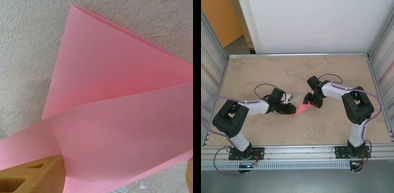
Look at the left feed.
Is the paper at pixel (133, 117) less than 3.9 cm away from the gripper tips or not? yes
